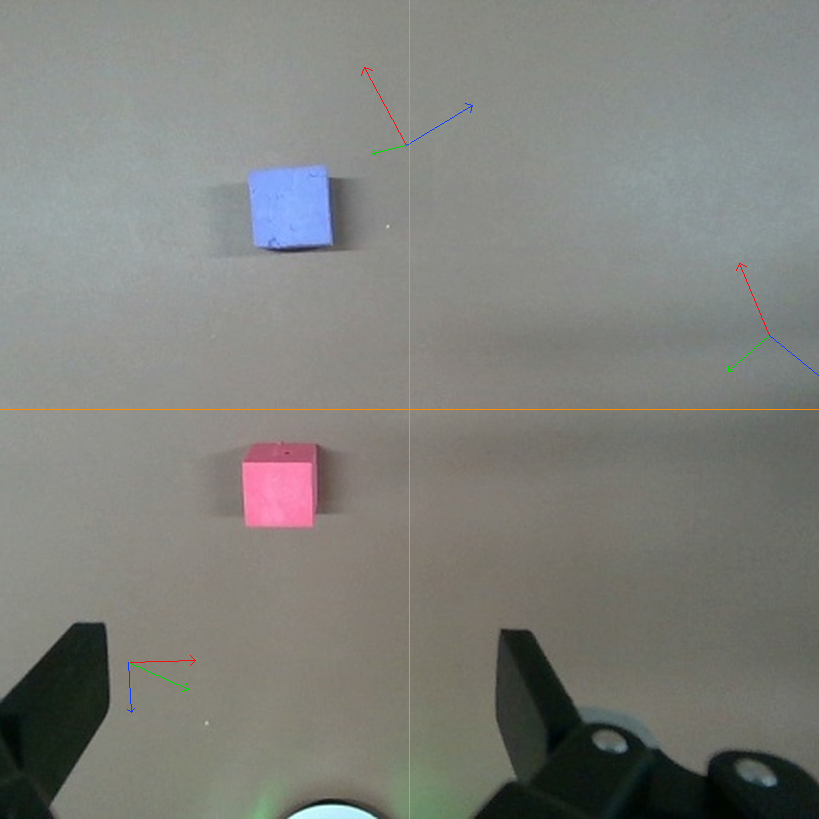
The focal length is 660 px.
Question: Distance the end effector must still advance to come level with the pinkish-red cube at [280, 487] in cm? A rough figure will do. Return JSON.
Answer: {"result_cm": 41}

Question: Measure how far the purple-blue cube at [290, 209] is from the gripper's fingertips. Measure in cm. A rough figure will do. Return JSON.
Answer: {"result_cm": 42}

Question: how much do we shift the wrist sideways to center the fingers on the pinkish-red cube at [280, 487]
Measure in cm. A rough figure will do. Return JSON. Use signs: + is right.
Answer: {"right_cm": -5}

